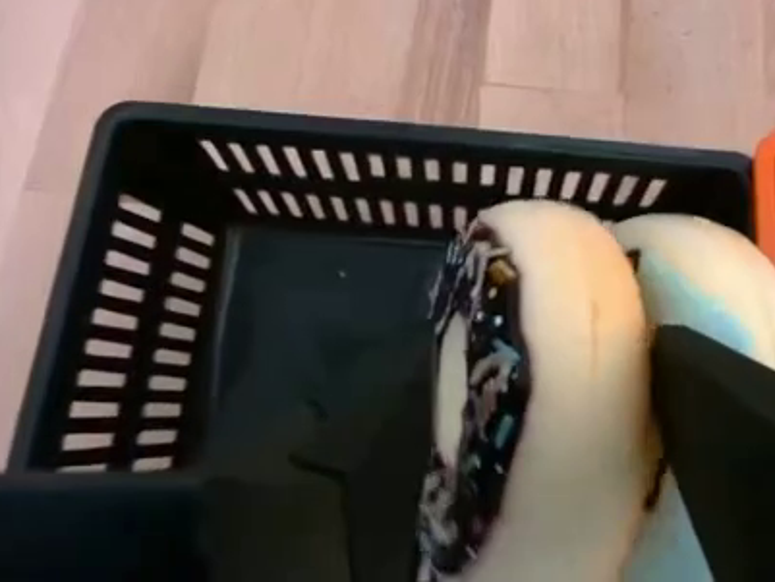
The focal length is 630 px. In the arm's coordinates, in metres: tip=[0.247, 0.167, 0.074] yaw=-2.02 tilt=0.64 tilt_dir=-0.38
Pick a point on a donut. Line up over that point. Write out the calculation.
Donut: at (540, 368)
Where the gripper would land: (542, 347)
Gap right in the picture ≈ -0.001 m
Gap up in the picture ≈ -0.005 m
Picture right, in the arm's axes = (cos(yaw), sin(yaw)) = (cos(-2.02), sin(-2.02)) = (-0.434, -0.901)
Picture up, in the arm's axes = (-sin(yaw), cos(yaw)) = (0.901, -0.434)
Move = gap right × picture right + gap up × picture up = -0.001 × (-0.434, -0.901) + (-0.005) × (0.901, -0.434) = (-0.004, 0.003) m
Target = tip + move = (0.247, 0.167) + (-0.004, 0.003) = (0.243, 0.170) m
Length of the move = √((-0.004)² + 0.003²) = 0.005 m
Lined up before moving (within 0.02 m)? 0.005 < 0.02, so yes
